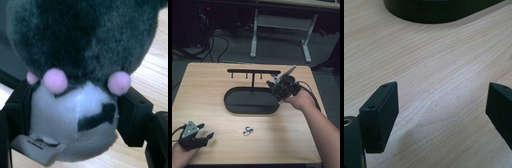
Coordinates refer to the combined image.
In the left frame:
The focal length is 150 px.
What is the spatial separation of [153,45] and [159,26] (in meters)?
0.027

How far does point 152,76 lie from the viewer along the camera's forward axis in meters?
0.223

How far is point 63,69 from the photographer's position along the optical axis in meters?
0.070

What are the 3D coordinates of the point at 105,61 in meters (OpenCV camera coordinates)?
(0.009, -0.010, 0.071)

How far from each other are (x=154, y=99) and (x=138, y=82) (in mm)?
32

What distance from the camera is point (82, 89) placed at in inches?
2.85

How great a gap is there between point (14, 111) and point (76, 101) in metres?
0.030

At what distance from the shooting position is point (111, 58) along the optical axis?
0.071m

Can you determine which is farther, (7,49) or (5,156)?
(7,49)

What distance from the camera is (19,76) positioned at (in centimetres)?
20.1

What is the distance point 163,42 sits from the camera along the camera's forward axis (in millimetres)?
224

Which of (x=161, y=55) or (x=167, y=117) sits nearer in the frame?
(x=167, y=117)

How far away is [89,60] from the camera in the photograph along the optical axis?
0.069m

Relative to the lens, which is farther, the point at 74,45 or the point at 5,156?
the point at 74,45

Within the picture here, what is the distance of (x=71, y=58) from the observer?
0.225ft

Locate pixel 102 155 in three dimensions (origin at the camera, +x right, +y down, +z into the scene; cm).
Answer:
(2.5, 9.9, 21.6)

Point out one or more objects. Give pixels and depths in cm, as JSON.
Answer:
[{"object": "small plush toy", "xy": [79, 70], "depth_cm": 7.1}]

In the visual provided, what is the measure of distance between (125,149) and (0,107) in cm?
18.3
